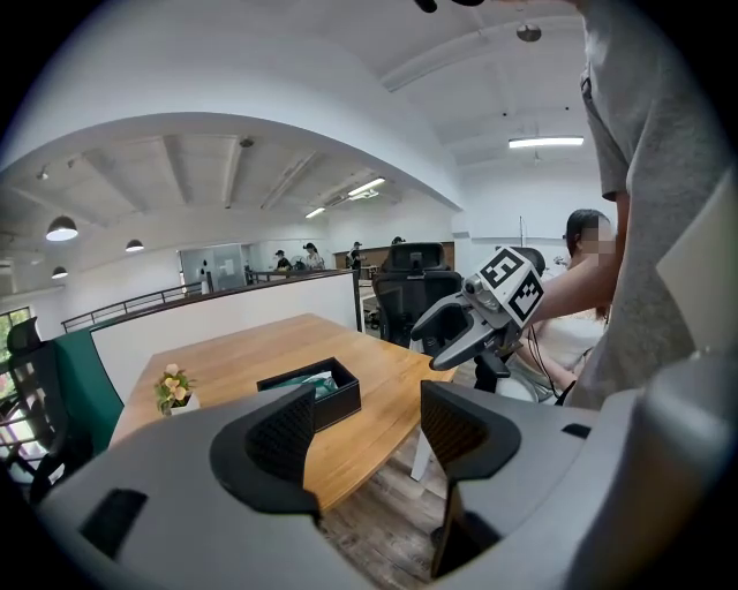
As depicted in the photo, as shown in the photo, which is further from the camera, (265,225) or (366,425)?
(265,225)

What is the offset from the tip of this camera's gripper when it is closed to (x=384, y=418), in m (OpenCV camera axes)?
(0.029, 0.226, 0.239)

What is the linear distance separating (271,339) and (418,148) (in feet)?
10.20

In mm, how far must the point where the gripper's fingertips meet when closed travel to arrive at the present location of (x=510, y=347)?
248

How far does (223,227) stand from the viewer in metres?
4.42

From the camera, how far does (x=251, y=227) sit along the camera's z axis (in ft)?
16.61

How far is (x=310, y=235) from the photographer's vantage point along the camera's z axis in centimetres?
599.1

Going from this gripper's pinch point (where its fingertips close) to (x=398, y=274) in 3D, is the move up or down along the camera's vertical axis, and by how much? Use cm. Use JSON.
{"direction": "up", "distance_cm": 17.6}

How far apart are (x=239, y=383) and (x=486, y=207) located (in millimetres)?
4785

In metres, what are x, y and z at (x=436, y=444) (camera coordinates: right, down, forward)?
(0.035, 0.076, 0.070)

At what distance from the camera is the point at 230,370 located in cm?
52.6

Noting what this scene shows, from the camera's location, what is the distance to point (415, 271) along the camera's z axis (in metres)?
0.92

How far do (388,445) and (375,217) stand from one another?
594.8 cm

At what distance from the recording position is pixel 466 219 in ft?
12.01

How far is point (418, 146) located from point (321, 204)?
4145 mm

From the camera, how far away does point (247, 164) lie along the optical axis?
9.923ft

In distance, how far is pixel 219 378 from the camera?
1.543 feet

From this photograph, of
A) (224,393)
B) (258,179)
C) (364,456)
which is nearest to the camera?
(364,456)

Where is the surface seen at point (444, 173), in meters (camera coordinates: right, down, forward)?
(1.483, -2.411, 2.829)

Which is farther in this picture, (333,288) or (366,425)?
(333,288)

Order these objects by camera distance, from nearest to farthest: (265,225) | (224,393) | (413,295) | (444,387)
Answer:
(444,387) → (224,393) → (413,295) → (265,225)

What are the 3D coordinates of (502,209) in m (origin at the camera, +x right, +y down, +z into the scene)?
(2.936, -1.926, 3.040)

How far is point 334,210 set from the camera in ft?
19.82

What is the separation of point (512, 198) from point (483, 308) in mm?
4461

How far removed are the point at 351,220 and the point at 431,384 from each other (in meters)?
6.50

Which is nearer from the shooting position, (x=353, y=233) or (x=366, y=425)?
(x=366, y=425)

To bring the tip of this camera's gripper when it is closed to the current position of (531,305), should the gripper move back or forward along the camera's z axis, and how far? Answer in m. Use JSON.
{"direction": "forward", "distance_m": 0.068}
